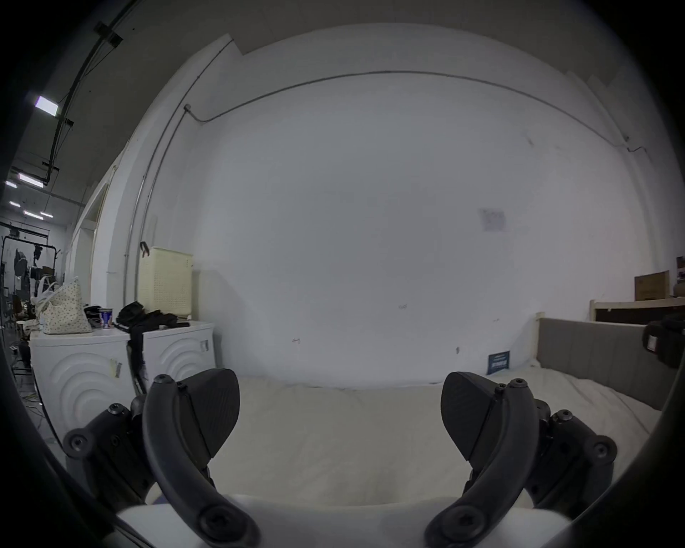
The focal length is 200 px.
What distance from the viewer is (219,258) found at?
115.8cm

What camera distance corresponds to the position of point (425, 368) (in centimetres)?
98.9

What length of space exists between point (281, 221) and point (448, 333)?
3.848 ft

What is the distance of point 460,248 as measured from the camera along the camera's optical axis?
1024mm

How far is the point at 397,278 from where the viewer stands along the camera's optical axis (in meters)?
1.070

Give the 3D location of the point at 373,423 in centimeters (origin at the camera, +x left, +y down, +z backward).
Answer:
(-12.4, 60.8, -68.2)

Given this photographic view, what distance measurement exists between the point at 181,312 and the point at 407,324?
141.8cm

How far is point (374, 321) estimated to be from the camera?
1066mm

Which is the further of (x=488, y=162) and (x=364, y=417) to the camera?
(x=488, y=162)

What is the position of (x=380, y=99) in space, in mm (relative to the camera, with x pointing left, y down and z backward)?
(-294, -1374, -1179)

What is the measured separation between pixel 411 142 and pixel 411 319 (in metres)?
1.138

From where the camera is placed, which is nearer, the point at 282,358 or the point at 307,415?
the point at 307,415

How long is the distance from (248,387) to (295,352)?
0.375m

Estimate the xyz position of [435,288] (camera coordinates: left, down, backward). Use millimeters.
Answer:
(-502, 75, -1029)

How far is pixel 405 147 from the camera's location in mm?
1126

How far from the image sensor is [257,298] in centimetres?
114.7

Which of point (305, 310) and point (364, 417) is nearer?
point (364, 417)

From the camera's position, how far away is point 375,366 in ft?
3.410

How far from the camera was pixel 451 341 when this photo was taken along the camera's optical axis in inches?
38.64

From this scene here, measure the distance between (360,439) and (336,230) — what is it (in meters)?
1.023

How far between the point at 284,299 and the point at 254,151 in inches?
43.48
